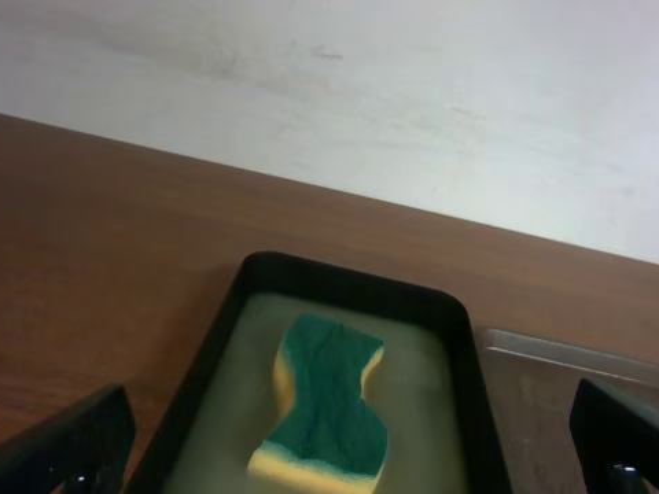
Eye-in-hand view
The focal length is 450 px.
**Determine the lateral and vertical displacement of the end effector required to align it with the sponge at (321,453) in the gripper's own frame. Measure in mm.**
17 to the left, 132 down

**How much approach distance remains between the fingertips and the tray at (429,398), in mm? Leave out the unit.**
175

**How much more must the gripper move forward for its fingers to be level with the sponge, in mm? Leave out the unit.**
95

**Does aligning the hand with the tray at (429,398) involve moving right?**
yes

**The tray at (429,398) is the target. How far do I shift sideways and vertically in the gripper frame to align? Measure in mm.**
55 to the right, 172 down

